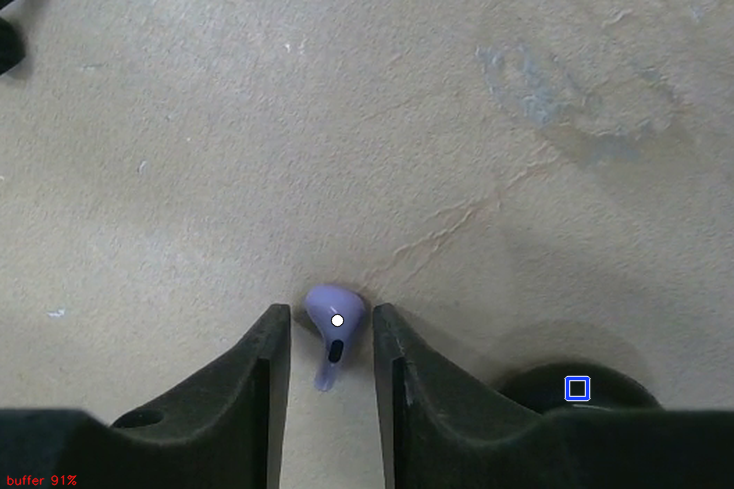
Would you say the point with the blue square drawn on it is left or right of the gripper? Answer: Right
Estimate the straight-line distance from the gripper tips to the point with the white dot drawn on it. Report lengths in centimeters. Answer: Around 0.2 centimeters
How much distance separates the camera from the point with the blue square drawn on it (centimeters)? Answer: Around 13.3 centimeters
